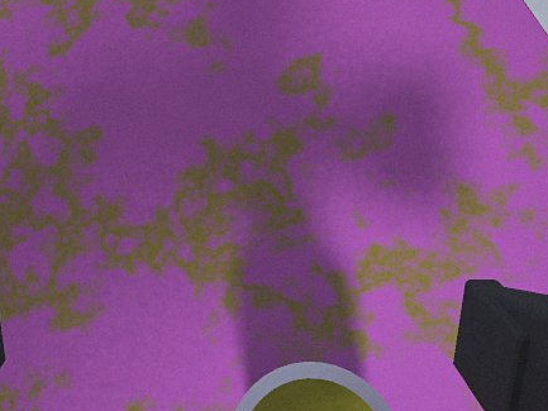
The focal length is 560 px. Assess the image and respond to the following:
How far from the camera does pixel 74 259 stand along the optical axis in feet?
0.83

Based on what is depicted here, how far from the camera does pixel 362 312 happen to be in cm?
23.7

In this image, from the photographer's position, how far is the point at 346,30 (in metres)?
0.29

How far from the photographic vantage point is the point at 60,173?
0.27m

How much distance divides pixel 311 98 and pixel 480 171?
8.4 centimetres

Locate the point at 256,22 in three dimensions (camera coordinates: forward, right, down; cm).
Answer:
(29.9, -1.0, -9.7)

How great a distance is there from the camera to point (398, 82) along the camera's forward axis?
0.913 feet

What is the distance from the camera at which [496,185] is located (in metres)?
0.26

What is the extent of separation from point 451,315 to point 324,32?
0.15m

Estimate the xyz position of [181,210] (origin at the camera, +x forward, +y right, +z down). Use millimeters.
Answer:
(260, -43, 2)

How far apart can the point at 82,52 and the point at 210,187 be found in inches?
4.41

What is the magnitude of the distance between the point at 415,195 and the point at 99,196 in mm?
147

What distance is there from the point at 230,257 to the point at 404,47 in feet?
0.45

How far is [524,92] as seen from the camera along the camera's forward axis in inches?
10.69

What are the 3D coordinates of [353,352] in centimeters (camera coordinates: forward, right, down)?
(23.1, 3.2, 5.9)

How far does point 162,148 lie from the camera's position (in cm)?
27.3

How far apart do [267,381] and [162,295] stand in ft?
0.36

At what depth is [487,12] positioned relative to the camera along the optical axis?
0.952 ft
